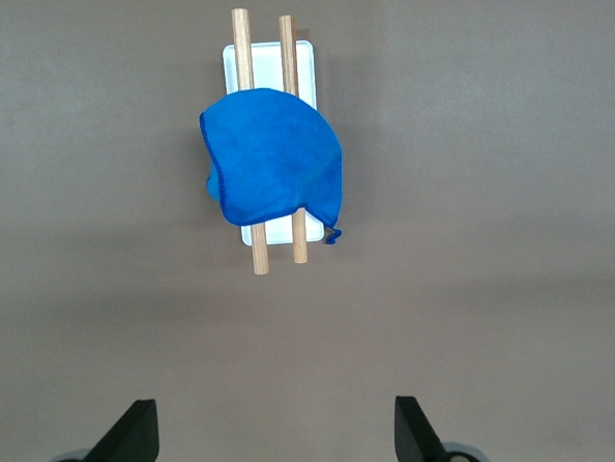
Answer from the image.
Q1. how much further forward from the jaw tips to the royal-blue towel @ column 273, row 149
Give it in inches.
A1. 8 inches

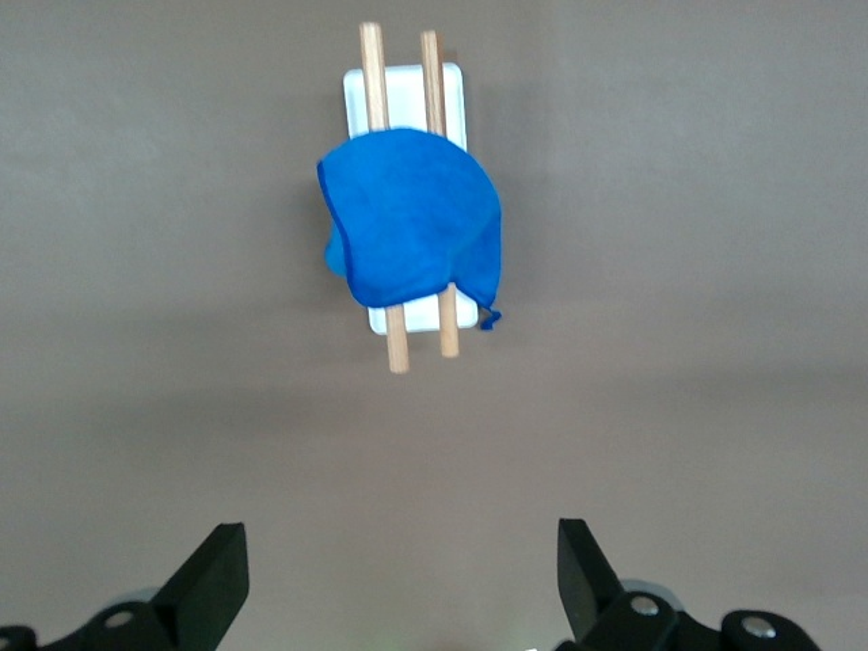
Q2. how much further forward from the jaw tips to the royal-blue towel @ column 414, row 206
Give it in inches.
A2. 8 inches

